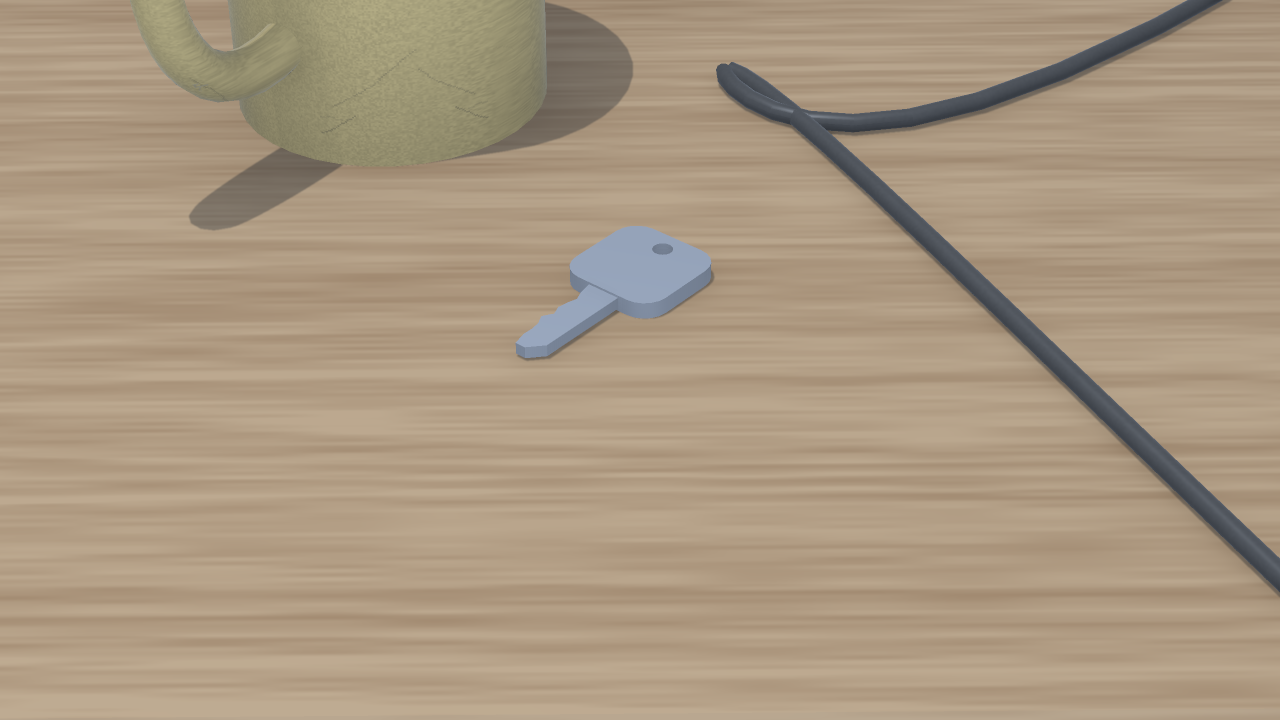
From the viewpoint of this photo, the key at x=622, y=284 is 44.0 cm away.
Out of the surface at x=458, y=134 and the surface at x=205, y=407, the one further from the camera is the surface at x=458, y=134.
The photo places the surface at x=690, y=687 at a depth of 35.6 cm.
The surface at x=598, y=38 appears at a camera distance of 52.6 cm.
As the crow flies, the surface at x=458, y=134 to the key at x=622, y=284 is 6.3 cm.
